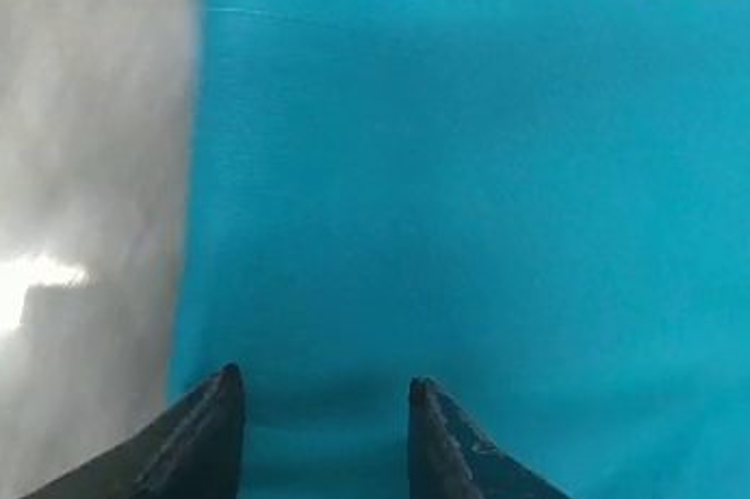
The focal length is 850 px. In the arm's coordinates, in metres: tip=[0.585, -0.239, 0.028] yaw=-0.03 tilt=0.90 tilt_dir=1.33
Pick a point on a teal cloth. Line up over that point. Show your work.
Teal cloth: pixel (577, 196)
Where the gripper would land: (315, 391)
Error right in the image ≈ 0.049 m
Error up in the image ≈ 0.037 m
Image right, in the arm's axes = (cos(yaw), sin(yaw)) = (cos(-0.03), sin(-0.03)) = (1.000, -0.030)
Image up, in the arm's axes = (-sin(yaw), cos(yaw)) = (0.030, 1.000)
Move = error right * image right + error up * image up = 0.049 * (1.000, -0.030) + 0.037 * (0.030, 1.000) = (0.050, 0.036) m
Target = tip + move = (0.585, -0.239) + (0.050, 0.036) = (0.635, -0.203) m
Distance to move = sqrt(0.050^2 + 0.036^2) = 0.062 m
Lined up already (within 0.02 m)? 0.062 >= 0.02, so no
